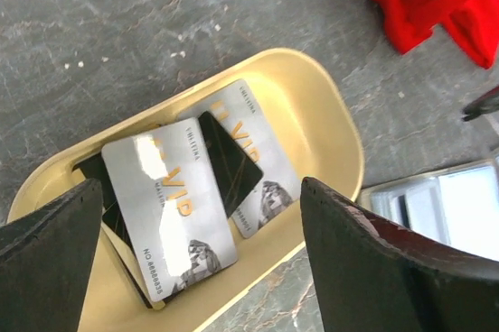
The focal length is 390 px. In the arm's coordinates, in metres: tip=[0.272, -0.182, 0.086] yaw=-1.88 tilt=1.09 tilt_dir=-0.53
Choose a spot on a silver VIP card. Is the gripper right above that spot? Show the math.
Silver VIP card: at (157, 161)
Spot straight below the gripper: (154, 193)
Error right in the picture ≈ 0.001 m
Error up in the picture ≈ 0.017 m
Picture right, in the arm's axes = (cos(yaw), sin(yaw)) = (cos(-1.88), sin(-1.88)) = (-0.304, -0.953)
Picture up, in the arm's axes = (-sin(yaw), cos(yaw)) = (0.953, -0.304)
Move = error right × picture right + error up × picture up = 0.001 × (-0.304, -0.953) + 0.017 × (0.953, -0.304) = (0.016, -0.006) m
Target = tip + move = (0.272, -0.182) + (0.016, -0.006) = (0.288, -0.188) m
Distance to move = √(0.016² + (-0.006)²) = 0.017 m
Lined up (within 0.02 m)? 0.017 < 0.02, so yes
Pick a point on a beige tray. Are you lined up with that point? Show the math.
Beige tray: at (123, 327)
Spot straight below the gripper: (154, 193)
Error right in the picture ≈ -0.014 m
Error up in the picture ≈ -0.068 m
Picture right, in the arm's axes = (cos(yaw), sin(yaw)) = (cos(-1.88), sin(-1.88)) = (-0.304, -0.953)
Picture up, in the arm's axes = (-sin(yaw), cos(yaw)) = (0.953, -0.304)
Move = error right × picture right + error up × picture up = -0.014 × (-0.304, -0.953) + (-0.068) × (0.953, -0.304) = (-0.061, 0.034) m
Target = tip + move = (0.272, -0.182) + (-0.061, 0.034) = (0.211, -0.148) m
Distance to move = √((-0.061)² + 0.034²) = 0.070 m
Lined up (within 0.02 m)? 0.070 ≥ 0.02, so no
